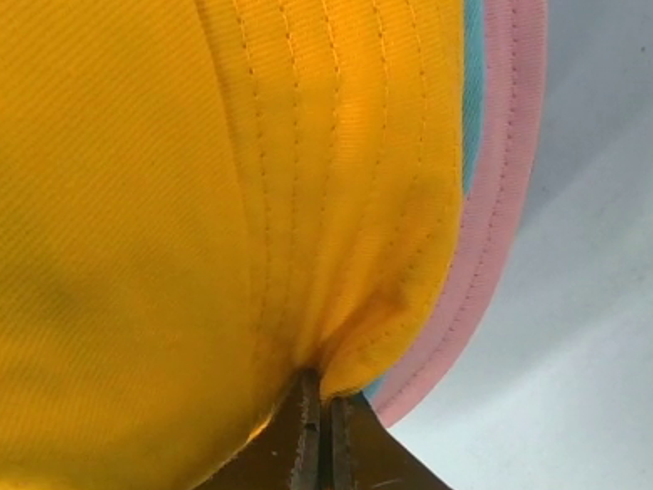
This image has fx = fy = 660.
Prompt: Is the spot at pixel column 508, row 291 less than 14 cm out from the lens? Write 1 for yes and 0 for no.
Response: 0

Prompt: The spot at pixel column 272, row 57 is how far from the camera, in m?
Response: around 0.133 m

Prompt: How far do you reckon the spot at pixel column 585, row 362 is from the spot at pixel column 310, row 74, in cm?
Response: around 15.0 cm

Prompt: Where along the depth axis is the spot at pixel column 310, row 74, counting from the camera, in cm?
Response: around 13.5 cm

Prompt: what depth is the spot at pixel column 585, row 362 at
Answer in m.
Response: around 0.228 m

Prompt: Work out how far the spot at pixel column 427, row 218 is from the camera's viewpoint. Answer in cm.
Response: around 14.6 cm

